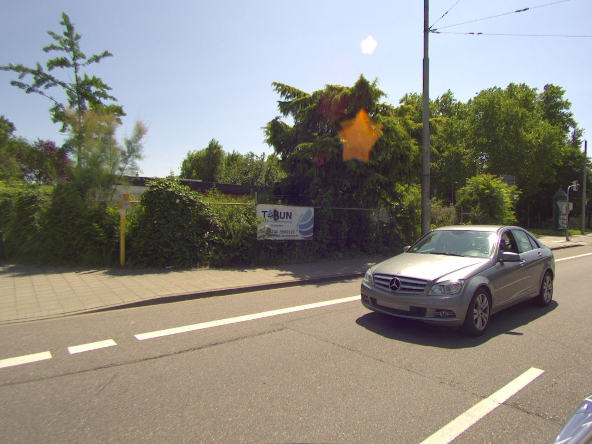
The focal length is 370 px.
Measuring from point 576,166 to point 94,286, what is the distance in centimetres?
7473

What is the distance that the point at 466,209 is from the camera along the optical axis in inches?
839

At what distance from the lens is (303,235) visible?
11637 mm

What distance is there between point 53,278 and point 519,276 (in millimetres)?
9352

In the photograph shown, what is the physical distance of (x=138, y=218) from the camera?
1039 cm

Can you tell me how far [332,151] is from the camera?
1237 centimetres

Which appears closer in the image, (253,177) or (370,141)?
(370,141)

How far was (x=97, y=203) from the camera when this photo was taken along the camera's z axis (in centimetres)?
1059

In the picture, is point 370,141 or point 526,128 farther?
point 526,128

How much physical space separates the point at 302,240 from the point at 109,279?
5865mm

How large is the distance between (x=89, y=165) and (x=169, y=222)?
2792 millimetres

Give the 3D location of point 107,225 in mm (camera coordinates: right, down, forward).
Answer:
(-5228, 106, 10289)

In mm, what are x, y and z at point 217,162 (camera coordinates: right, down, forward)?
(-9726, -7146, 45754)

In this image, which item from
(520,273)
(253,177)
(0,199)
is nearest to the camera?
(520,273)

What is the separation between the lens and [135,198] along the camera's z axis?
991cm

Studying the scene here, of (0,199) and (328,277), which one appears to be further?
(0,199)

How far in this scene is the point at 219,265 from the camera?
33.5 ft

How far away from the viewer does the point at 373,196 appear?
559 inches

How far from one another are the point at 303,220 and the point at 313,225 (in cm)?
42

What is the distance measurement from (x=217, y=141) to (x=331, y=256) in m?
36.7

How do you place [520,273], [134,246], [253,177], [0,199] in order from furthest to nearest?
[253,177] → [0,199] → [134,246] → [520,273]

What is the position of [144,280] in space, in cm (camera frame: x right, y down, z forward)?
(-342, 126, 834)

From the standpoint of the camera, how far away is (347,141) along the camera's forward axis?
12.3m
